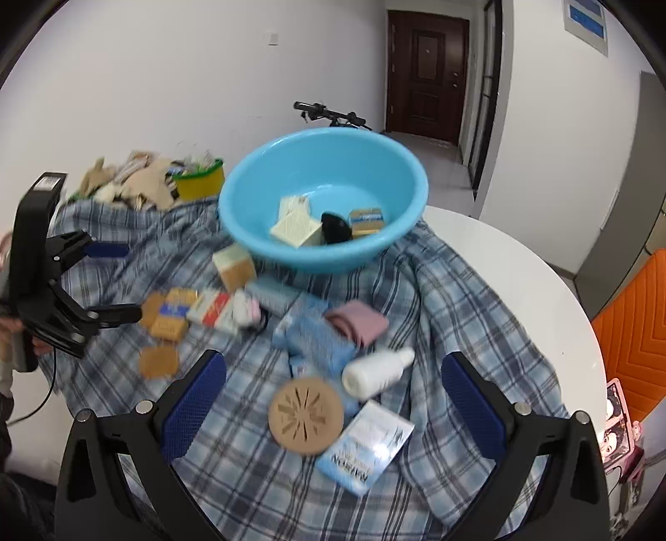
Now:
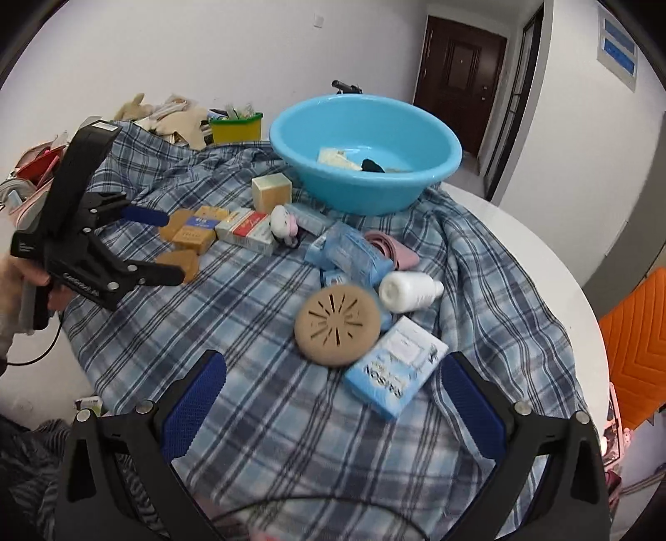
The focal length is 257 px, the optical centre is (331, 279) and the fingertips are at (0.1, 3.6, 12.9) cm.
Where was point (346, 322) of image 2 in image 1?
[311, 417]
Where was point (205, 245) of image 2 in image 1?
[180, 336]
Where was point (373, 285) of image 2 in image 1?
[336, 372]
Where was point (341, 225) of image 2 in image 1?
[305, 299]
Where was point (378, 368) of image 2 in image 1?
[344, 456]
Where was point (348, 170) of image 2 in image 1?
[302, 247]
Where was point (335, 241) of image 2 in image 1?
[296, 328]
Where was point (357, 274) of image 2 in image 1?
[320, 364]
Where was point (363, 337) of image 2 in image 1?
[326, 433]
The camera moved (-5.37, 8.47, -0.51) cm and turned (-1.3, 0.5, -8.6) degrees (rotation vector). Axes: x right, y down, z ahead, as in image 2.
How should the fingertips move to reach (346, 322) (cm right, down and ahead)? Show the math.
In image 1: (311, 417)
Lens distortion: too large to triangulate
Depth ≈ 22.9 cm
Right of the camera = (x - centre x) * depth / focal length = (346 - 331) * 22.9 / 257 = 1.3 cm
Down from the camera = (y - centre y) * depth / focal length = (322 - 279) * 22.9 / 257 = 3.8 cm
Offset = (right, down, depth) - fingertips = (1.3, 3.8, 22.9) - (0.1, 3.6, 12.9) = (1.2, 0.2, 10.0) cm
Is that point where the fingertips would close? no
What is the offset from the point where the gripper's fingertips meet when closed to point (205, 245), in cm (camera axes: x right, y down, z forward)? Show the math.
In image 1: (180, 336)
Lens distortion: too large to triangulate
Depth ≈ 31.0 cm
Right of the camera ≈ -16.8 cm
Down from the camera ≈ -4.4 cm
Offset = (right, down, depth) - fingertips = (-16.8, -4.4, 31.0) - (0.1, 3.6, 12.9) = (-16.9, -8.0, 18.1) cm
Is that point where the fingertips would close? no
